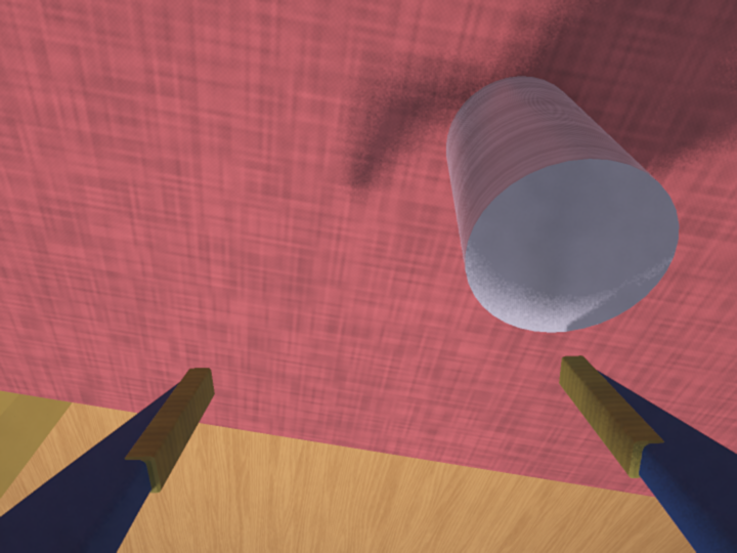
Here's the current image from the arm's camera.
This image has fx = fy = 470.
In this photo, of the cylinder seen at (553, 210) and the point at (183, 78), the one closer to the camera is the cylinder seen at (553, 210).
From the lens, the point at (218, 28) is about 161 mm away.
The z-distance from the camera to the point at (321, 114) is 175 mm.
